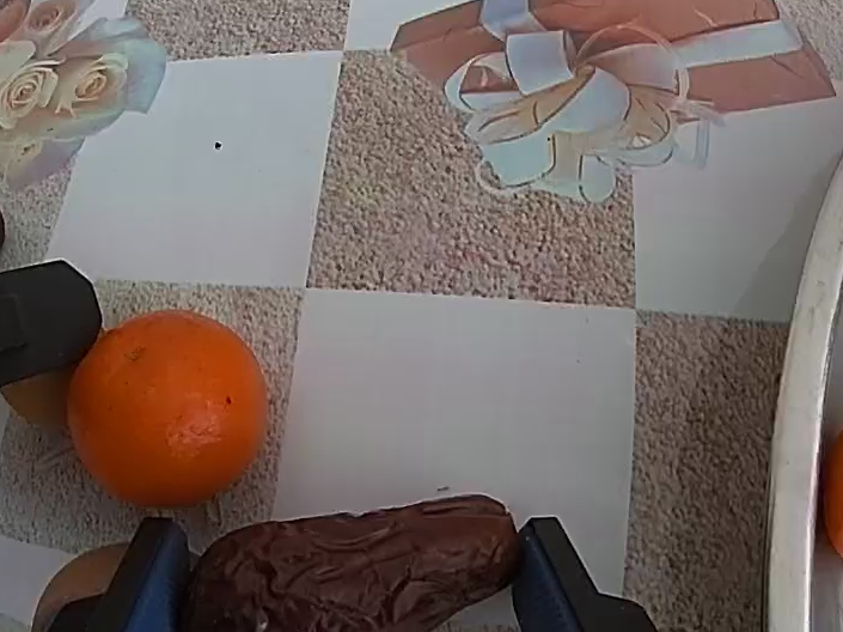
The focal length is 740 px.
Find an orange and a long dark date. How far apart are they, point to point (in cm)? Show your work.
Orange: pixel (166, 408), depth ≈ 11.5 cm
Long dark date: pixel (335, 619), depth ≈ 9.9 cm
Difference in the image plane ≈ 3.9 cm
Depth difference = 11.5 - 9.9 = 1.6 cm
Distance = sqrt(difference in the image plane^2 + depth difference^2) = sqrt(3.9^2 + 1.6^2) = 4.2 cm
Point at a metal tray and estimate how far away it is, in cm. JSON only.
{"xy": [812, 290], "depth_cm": 9.5}
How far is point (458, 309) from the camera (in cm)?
14.0
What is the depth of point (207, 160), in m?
0.163
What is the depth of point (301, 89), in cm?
16.3
